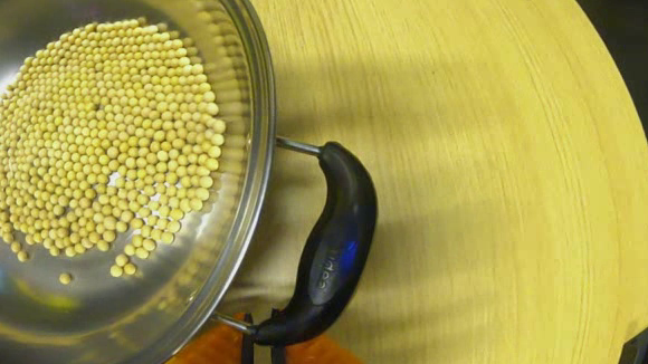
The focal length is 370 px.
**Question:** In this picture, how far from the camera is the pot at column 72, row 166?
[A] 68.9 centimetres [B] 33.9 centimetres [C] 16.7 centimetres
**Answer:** C

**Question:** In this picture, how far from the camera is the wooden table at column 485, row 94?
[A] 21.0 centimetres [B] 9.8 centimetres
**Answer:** A

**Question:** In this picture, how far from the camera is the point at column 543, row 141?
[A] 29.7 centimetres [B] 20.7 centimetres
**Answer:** B

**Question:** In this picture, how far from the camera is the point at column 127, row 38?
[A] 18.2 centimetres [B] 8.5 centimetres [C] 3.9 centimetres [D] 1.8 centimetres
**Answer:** A

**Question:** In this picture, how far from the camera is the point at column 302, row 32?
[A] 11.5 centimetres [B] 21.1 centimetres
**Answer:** B

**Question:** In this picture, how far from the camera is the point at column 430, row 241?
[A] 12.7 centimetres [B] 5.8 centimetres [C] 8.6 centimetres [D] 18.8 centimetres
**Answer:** D

